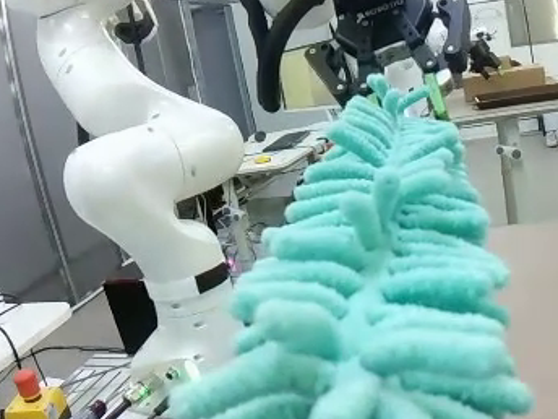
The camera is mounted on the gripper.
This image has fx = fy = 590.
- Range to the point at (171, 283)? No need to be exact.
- 0.75 m or so.
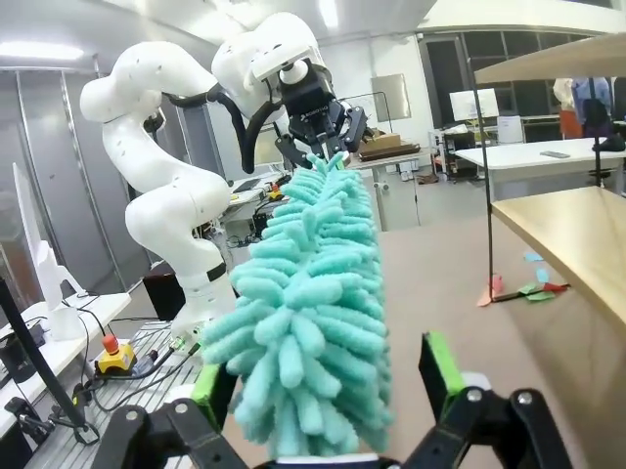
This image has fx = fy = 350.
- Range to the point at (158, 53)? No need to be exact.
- 0.58 m or so.
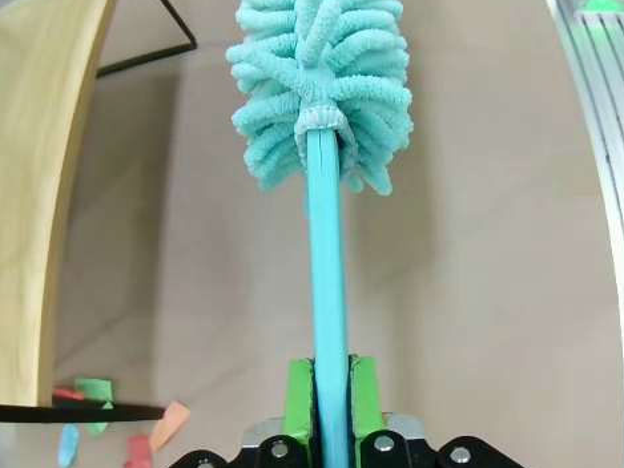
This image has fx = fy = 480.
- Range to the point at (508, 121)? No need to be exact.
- 0.41 m or so.
